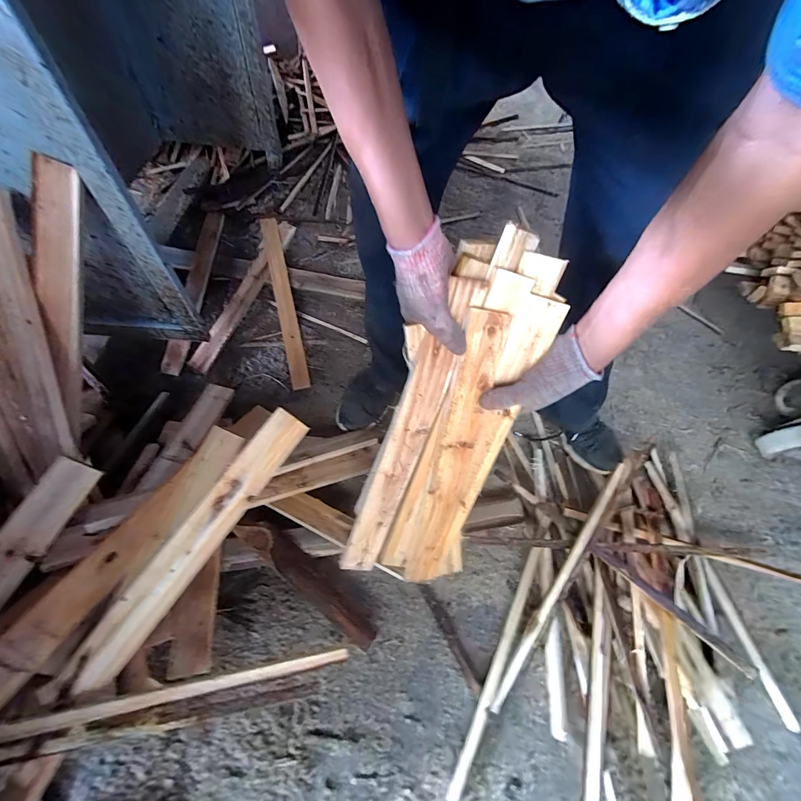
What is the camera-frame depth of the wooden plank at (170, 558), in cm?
46.2
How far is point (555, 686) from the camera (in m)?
0.610
